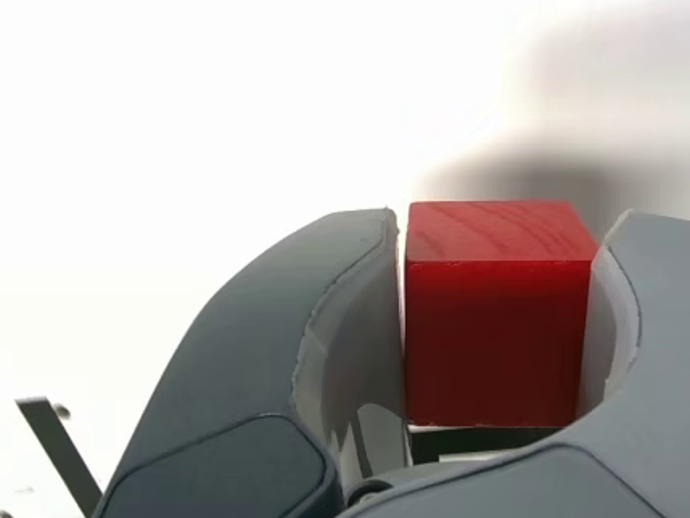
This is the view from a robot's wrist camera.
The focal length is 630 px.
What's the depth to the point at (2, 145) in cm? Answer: 27.0 cm.
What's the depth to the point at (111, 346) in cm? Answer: 30.3 cm.
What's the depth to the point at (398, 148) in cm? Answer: 23.2 cm.
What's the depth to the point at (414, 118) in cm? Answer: 22.6 cm.
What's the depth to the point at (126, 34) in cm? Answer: 23.7 cm.
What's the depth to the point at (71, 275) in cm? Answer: 29.1 cm.
